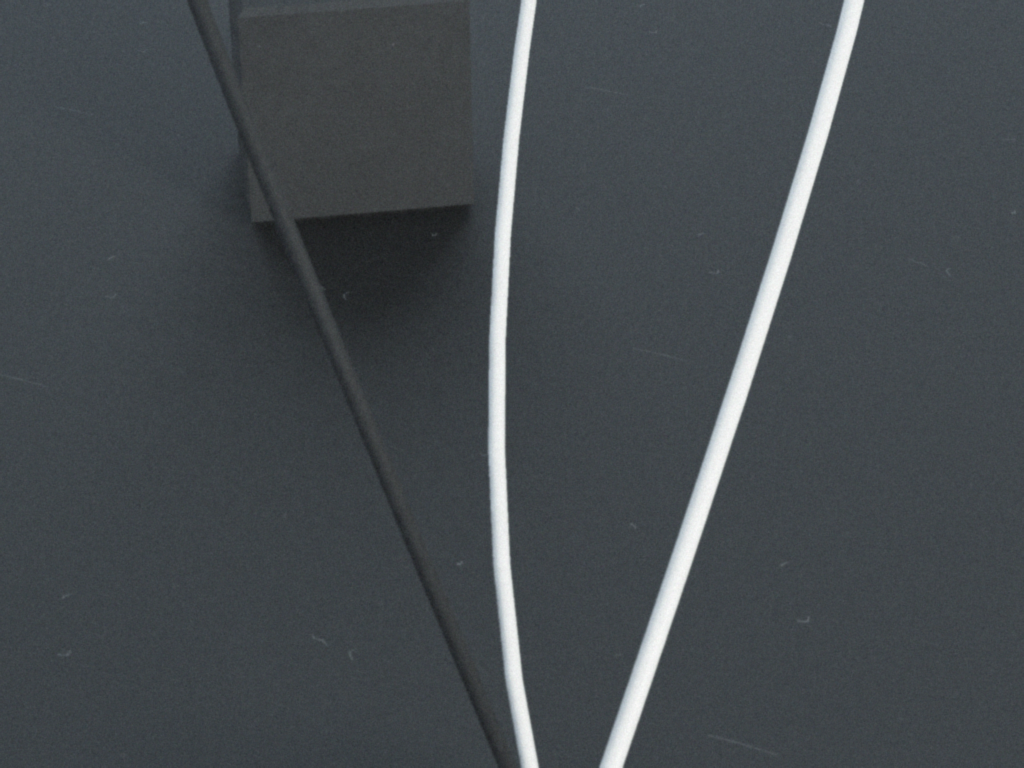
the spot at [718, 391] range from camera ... 786 millimeters.
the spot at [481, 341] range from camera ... 812 millimeters.
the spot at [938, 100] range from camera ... 949 millimeters.
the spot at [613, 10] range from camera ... 1018 millimeters.
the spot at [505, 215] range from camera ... 585 millimeters.
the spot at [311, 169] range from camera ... 868 millimeters.
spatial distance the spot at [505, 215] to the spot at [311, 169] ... 291 millimeters.
